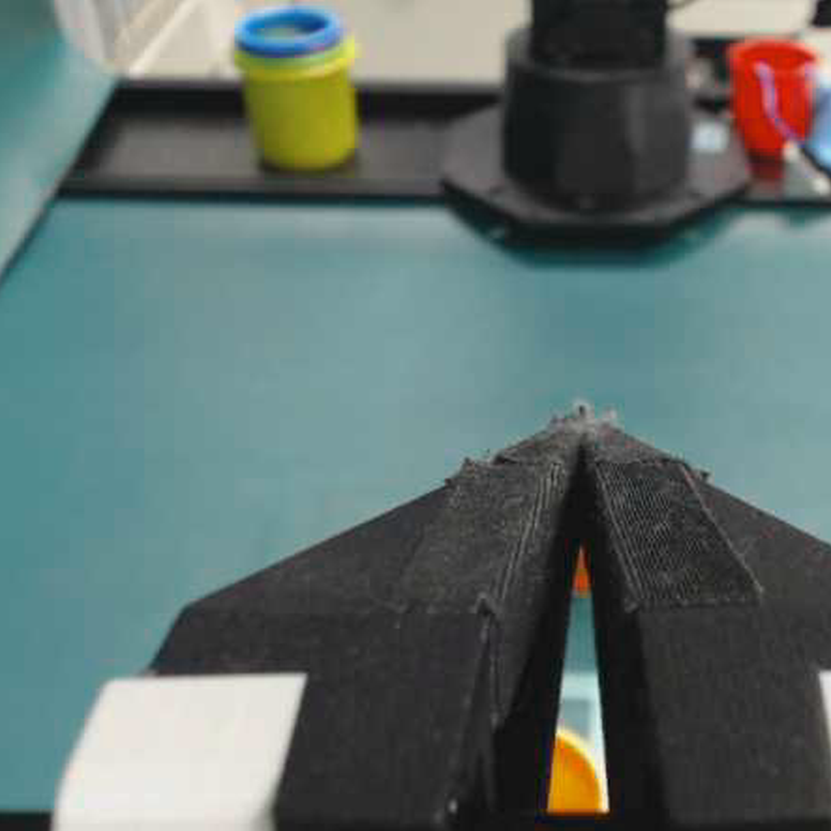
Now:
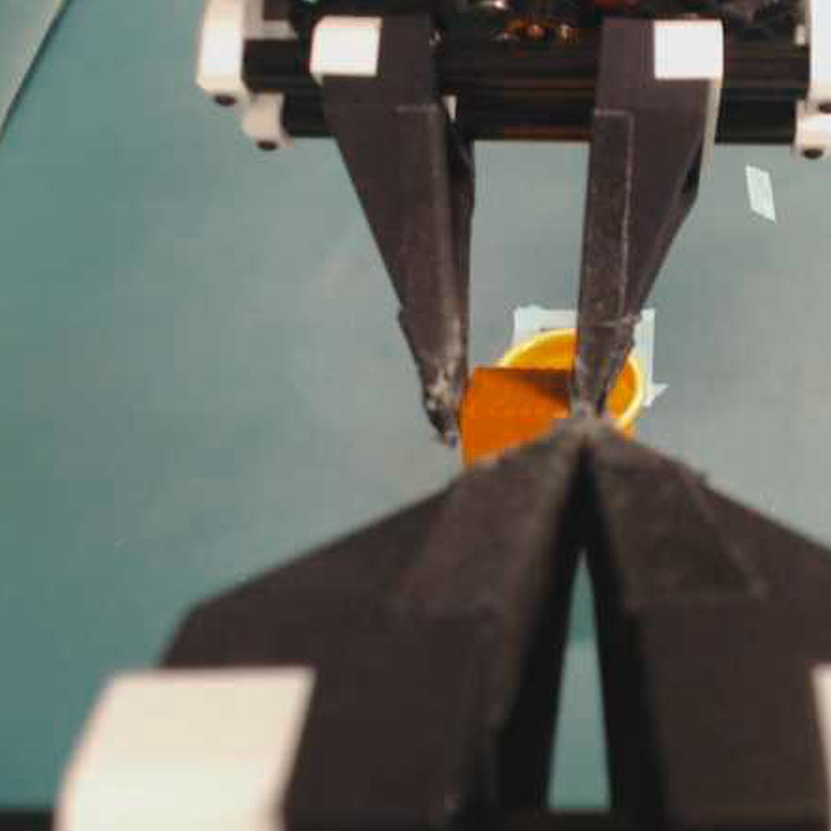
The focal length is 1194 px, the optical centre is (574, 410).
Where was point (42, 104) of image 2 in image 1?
out of view
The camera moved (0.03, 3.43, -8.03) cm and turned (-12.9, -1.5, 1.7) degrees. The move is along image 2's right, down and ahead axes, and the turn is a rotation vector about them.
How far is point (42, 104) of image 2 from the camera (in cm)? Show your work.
In image 1: out of view, so can't triangulate
Depth by eye ≈ 58.0 cm
